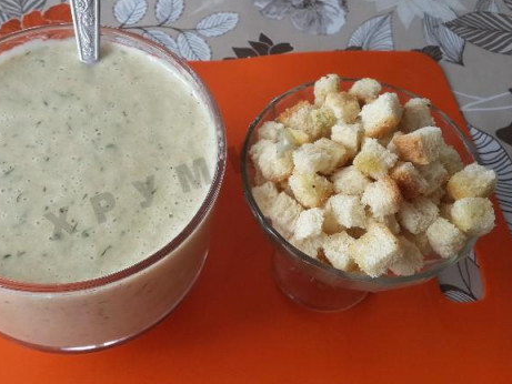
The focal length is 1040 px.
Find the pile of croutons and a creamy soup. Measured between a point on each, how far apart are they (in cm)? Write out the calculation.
Pile of croutons: pixel (369, 181), depth ≈ 37.5 cm
Creamy soup: pixel (64, 162), depth ≈ 36.5 cm
Difference across the image ≈ 10.9 cm
Depth difference = 37.5 − 36.5 = 1.0 cm
Straight-line distance = √(difference across the image² + depth difference²) = √(10.9² + 1.0²) = 10.9 cm
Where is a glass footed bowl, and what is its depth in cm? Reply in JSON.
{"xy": [314, 271], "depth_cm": 37.6}
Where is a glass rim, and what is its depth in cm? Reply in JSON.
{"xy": [71, 285], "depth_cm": 32.8}
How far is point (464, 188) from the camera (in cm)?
37.8
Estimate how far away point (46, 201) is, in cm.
35.5
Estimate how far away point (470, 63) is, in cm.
50.5
